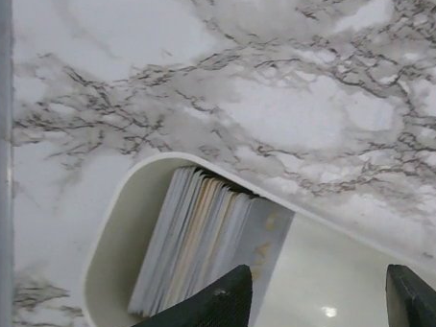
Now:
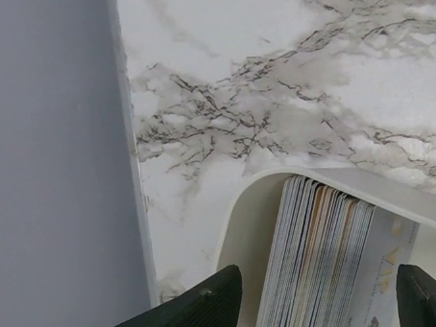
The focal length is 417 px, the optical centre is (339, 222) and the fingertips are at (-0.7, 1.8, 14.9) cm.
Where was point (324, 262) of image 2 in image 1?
[201, 250]
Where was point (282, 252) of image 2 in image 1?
[162, 241]
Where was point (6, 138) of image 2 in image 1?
out of view
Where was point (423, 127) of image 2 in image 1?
[300, 146]
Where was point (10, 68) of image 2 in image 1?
out of view
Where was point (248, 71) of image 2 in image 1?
[147, 77]
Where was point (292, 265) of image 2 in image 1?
[170, 253]
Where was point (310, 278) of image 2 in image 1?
[187, 264]
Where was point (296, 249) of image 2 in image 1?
[176, 238]
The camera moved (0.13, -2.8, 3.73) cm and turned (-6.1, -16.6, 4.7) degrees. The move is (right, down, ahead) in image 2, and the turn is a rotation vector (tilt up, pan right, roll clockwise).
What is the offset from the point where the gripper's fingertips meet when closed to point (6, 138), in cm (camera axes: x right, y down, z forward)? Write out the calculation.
In image 1: out of view, so can't triangulate
Estimated depth ≈ 25.2 cm
Right of the camera ≈ -20.4 cm
Down from the camera ≈ -5.2 cm
Offset = (right, down, depth) - fingertips = (-20.4, -5.2, 25.2) - (-0.7, 1.8, 14.9) = (-19.7, -7.0, 10.3) cm
Between the fingers? no
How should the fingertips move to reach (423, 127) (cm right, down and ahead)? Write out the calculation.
In image 1: (300, 146)
Lens distortion: small
With the camera's turn undone = (300, 146) rotated by (6.1, 16.6, -4.7) degrees = (414, 96)
Parallax in y = 96 - 127 = -31 px
Pixels from centre = 96 - 222 = -126 px
Depth = (focal length · move down - pixels from centre · move ahead) / parallax = (417 · (-2.8) - (-126) · 3.73) / (-31) = (-1167.6 - (-469.98)) / (-31) = -697.62 / (-31) = 22.5 cm
Right of the camera = (x - centre x) · depth / focal length = (423 - 339) · 22.5 / 417 = 4.5 cm
Down from the camera = (y - centre y) · depth / focal length = (127 - 222) · 22.5 / 417 = -5.1 cm
Offset = (right, down, depth) - fingertips = (4.5, -5.1, 22.5) - (-0.7, 1.8, 14.9) = (5.2, -6.9, 7.6) cm
Between the fingers? no
